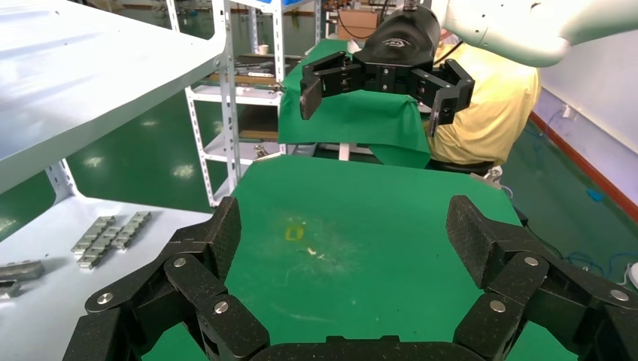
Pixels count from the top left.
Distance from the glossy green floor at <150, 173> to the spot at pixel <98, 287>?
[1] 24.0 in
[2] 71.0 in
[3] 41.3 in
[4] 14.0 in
2
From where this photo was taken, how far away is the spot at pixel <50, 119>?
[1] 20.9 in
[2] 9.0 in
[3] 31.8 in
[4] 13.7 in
4
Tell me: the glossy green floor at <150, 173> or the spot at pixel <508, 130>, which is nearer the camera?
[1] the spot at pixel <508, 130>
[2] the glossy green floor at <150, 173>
1
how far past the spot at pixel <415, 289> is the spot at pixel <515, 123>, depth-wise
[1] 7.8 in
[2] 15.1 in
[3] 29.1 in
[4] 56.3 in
3
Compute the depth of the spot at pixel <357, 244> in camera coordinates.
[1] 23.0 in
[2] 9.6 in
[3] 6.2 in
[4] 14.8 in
1
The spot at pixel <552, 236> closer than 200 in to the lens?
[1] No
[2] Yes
2
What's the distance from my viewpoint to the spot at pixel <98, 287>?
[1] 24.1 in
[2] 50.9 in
1
